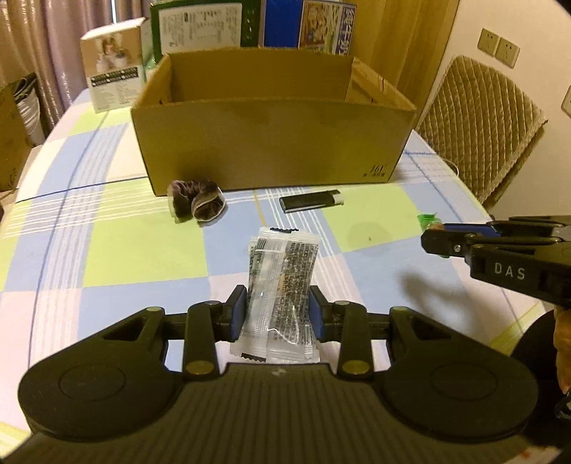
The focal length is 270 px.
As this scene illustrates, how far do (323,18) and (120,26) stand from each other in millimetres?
440

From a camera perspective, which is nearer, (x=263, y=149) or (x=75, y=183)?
(x=263, y=149)

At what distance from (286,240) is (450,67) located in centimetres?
99.5

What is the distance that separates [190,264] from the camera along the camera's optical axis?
26.7 centimetres

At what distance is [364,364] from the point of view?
0.201ft

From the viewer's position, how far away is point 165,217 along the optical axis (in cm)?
30.2

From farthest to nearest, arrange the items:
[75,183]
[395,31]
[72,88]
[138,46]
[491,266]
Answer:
[72,88] > [395,31] > [138,46] > [75,183] > [491,266]

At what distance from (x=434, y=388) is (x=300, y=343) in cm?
10.0

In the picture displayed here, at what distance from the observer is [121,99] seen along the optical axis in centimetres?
45.2

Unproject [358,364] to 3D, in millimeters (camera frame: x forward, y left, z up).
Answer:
(61, -21, -36)

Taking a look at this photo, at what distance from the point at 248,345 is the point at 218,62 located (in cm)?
42.4

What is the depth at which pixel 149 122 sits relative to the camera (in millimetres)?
236

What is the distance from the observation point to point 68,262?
244 millimetres

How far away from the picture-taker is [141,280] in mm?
246

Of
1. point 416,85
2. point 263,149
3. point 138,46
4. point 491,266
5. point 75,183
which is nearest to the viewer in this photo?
point 491,266

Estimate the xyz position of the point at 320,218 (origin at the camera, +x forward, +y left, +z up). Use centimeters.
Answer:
(32.4, -5.1, 1.0)

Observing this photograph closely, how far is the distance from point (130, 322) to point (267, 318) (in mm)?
79

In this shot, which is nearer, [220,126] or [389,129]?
[220,126]

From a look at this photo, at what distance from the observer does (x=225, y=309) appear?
10.5cm

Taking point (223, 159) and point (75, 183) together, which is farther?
point (75, 183)

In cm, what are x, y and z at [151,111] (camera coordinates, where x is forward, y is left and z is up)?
(22.7, 12.7, 11.5)

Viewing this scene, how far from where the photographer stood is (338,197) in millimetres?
337

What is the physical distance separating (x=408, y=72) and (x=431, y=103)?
149mm
